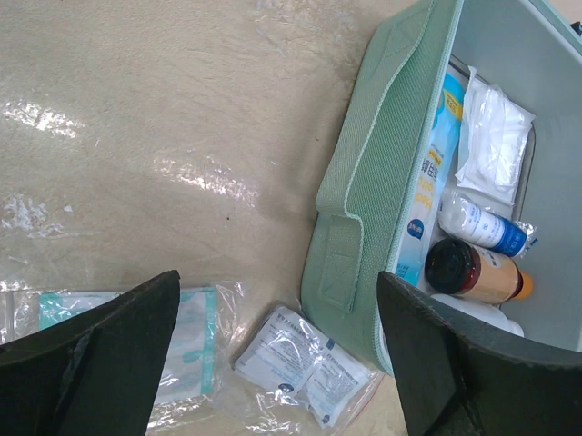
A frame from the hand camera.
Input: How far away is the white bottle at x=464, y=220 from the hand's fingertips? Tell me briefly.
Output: The distance separating the white bottle at x=464, y=220 from the fingertips is 192 mm.
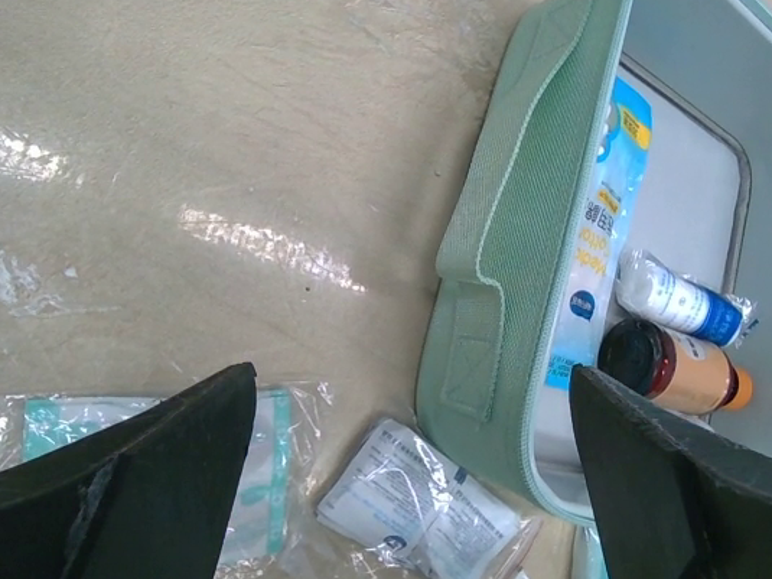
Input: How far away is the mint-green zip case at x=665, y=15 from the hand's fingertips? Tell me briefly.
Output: The distance separating the mint-green zip case at x=665, y=15 from the fingertips is 240 mm.
